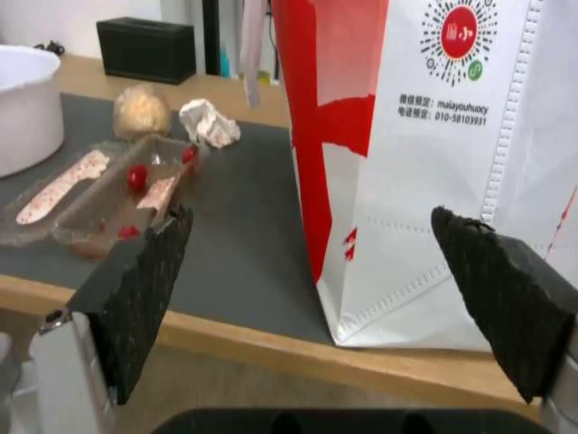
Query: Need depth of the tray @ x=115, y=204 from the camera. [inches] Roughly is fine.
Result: Looks like 14 in.
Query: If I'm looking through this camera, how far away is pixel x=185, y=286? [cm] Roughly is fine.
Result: Maybe 31 cm.
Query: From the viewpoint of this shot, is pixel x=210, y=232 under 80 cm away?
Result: yes
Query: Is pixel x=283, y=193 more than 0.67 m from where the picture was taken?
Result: no
